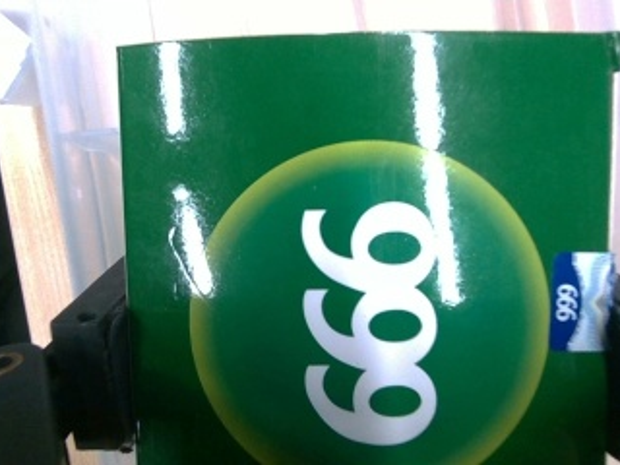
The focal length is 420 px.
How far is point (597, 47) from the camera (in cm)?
6.2
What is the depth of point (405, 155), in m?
0.063
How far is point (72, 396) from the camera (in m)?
0.068
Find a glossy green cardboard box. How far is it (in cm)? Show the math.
Position in the image: (367, 171)
Opposite edges: (127, 249), (608, 247)
Size in pixels = √((608 - 127)² + (249 - 247)²) = 481 px
Real size ≈ 7.6 cm
Distance = focal length × real size / size in pixels = 420 × 7.6 / 481 = 6.6 cm
